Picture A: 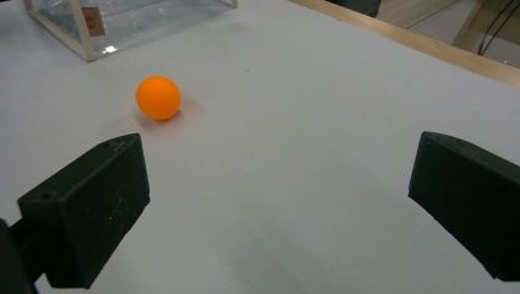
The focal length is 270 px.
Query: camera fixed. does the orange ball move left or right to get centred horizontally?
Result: right
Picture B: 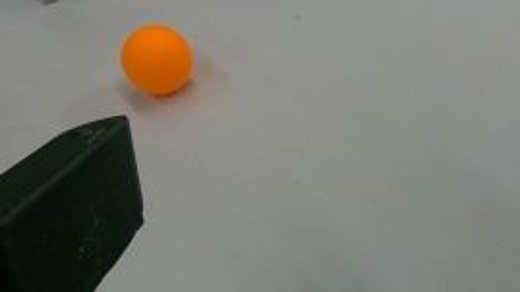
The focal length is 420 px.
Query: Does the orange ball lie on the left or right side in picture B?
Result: left
